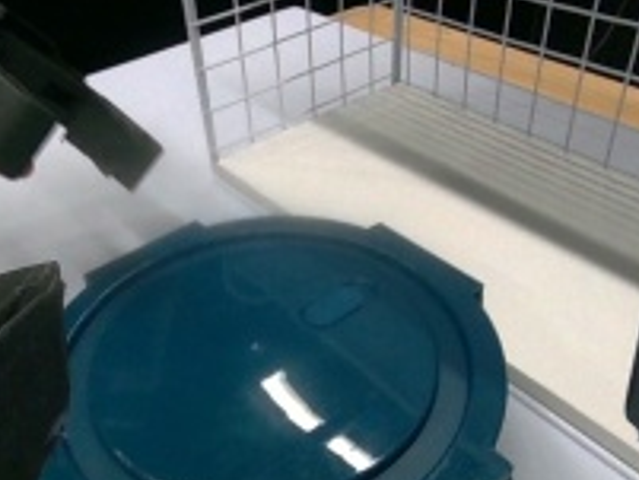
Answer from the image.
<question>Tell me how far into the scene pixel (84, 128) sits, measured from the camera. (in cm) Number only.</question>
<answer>28.9</answer>
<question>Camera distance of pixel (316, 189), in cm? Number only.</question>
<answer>38.9</answer>
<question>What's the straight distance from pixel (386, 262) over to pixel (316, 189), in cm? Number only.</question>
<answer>15.0</answer>
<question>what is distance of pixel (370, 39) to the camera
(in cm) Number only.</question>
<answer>58.2</answer>
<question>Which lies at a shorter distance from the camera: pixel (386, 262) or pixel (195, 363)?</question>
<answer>pixel (195, 363)</answer>
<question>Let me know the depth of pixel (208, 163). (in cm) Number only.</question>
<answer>43.9</answer>
